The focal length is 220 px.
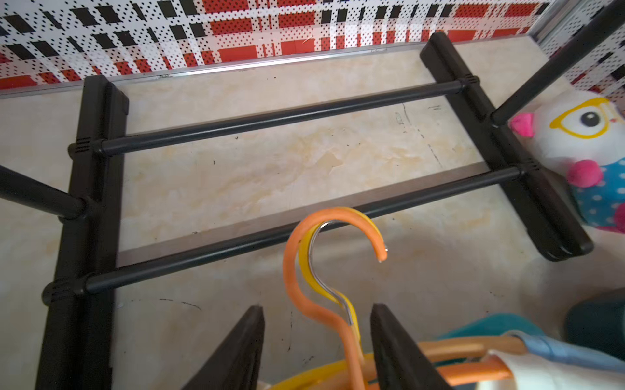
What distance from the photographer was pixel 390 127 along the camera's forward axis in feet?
1.177

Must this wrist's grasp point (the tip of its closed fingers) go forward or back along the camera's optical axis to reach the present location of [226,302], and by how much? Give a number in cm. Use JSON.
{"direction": "forward", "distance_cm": 15.4}

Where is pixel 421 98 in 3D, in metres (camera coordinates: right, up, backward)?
(0.175, 0.145, -0.362)

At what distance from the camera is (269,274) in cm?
26.4

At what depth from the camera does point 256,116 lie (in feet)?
1.017

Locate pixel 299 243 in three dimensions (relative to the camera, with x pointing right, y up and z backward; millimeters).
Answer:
(-9, -26, -123)

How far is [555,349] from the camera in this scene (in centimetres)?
13.0

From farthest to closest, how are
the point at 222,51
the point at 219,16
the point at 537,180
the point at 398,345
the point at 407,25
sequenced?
the point at 407,25 > the point at 222,51 > the point at 219,16 > the point at 537,180 > the point at 398,345

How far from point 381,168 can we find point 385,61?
0.737 ft

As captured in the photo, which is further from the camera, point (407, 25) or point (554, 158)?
point (407, 25)

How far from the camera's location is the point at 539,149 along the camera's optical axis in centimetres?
31.9

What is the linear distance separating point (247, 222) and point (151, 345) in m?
0.152

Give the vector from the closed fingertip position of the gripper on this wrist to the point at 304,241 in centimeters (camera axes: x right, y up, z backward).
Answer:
(-0.7, 1.9, -5.5)

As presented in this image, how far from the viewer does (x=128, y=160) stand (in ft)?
1.000

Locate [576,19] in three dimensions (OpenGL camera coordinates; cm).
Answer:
(54.8, 34.3, -46.0)

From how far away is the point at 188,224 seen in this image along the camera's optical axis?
27.9cm

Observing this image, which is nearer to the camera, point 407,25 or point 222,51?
point 222,51

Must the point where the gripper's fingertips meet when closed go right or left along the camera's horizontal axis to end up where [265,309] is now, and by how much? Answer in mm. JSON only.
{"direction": "left", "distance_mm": 57}

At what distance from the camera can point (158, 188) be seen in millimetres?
293

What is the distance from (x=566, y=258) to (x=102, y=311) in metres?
0.546

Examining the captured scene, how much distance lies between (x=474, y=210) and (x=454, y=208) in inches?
1.16

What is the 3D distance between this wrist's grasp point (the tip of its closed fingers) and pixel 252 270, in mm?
188

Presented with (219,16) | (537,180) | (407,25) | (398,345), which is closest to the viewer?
(398,345)

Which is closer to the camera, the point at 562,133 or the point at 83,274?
the point at 83,274

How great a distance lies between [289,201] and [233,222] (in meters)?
0.077

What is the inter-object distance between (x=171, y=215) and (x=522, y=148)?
492 mm

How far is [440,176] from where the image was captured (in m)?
0.332
